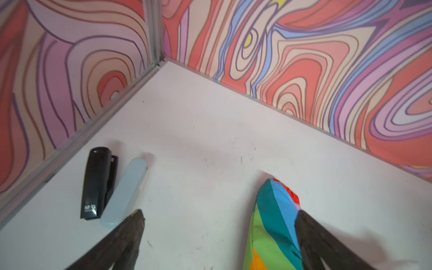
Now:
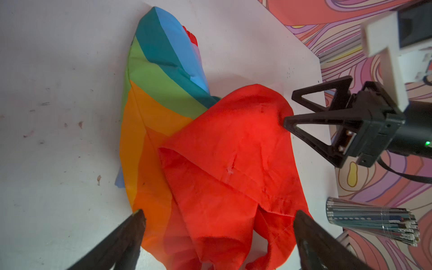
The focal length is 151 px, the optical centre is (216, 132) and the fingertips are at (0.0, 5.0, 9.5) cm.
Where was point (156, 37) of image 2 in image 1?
[272, 207]
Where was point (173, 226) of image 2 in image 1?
out of view
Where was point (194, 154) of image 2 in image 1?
out of view
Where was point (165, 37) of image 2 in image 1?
[278, 209]
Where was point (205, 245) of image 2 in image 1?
out of view
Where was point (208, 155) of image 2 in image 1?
out of view
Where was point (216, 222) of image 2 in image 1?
out of view
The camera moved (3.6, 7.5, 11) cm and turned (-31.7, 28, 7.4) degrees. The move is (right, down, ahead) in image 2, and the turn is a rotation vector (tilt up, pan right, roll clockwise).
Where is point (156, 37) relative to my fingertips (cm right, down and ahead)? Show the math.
Same point in image 1: (272, 207)
Lens distortion: small, but non-square pixels can throw off triangulation
Estimated depth ≈ 20.5 cm
Right of the camera ≈ -8.0 cm
Down from the camera ≈ -12.2 cm
From the fingertips = (right, down, depth) - fingertips = (-8.0, -12.2, 20.5) - (0.0, 5.0, 9.5) = (-8.0, -17.2, 11.0) cm
Is that point where the fingertips would close? no
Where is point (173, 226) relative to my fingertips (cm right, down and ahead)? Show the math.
Same point in image 1: out of view, so can't triangulate
Estimated depth ≈ 14.7 cm
Right of the camera ≈ -4.1 cm
Down from the camera ≈ 8.6 cm
From the fingertips = (right, down, depth) - fingertips = (-4.1, 8.6, 14.7) - (0.0, 5.0, 9.5) = (-4.1, 3.6, 5.2) cm
Is that point where the fingertips would close? no
